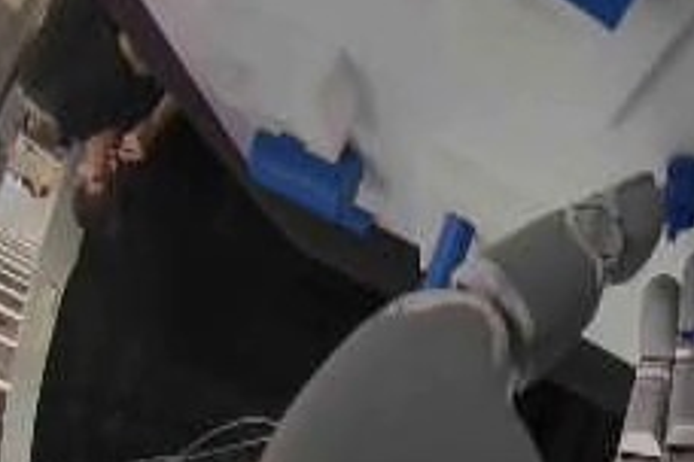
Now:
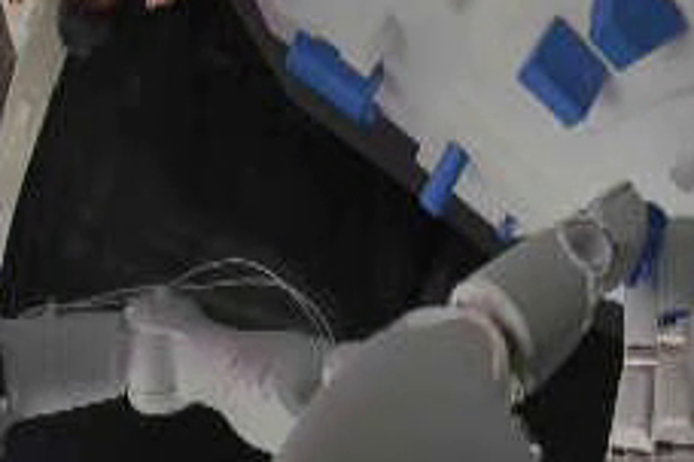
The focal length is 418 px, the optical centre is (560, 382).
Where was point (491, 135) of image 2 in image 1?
[492, 186]
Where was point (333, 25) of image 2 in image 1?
[288, 108]
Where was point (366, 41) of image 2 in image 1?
[323, 105]
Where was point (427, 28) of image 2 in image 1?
[386, 51]
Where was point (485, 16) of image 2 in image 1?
out of view
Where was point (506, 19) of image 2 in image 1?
out of view
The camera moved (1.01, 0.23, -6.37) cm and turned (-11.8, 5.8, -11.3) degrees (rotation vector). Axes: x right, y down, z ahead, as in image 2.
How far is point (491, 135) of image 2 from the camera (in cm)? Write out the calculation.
Same point in image 1: (492, 186)
Lens distortion: too large to triangulate
Depth ≈ 21.7 cm
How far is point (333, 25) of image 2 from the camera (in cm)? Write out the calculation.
Same point in image 1: (288, 108)
Lens distortion: too large to triangulate
Depth ≈ 17.6 cm
